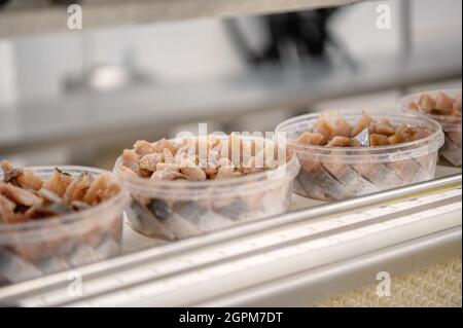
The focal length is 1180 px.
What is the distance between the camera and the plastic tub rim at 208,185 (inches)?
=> That's 31.7 inches.
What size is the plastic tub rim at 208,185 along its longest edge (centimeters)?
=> Around 11.5 centimeters long.
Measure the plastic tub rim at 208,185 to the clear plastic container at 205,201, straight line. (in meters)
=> Straight line: 0.012 meters.
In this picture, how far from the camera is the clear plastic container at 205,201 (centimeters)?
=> Its depth is about 80.9 centimeters.
